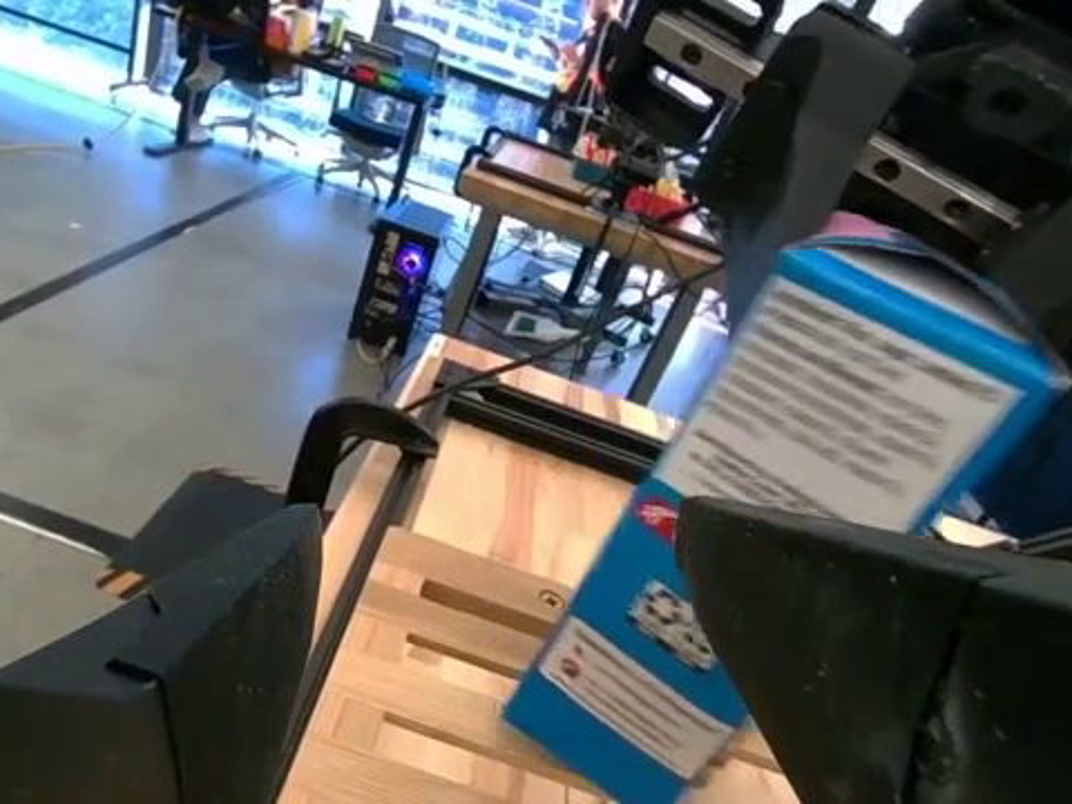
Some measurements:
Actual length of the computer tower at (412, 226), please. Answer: About 0.55 m
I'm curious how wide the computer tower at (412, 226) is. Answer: About 0.22 m
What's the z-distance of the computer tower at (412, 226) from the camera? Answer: About 2.52 m
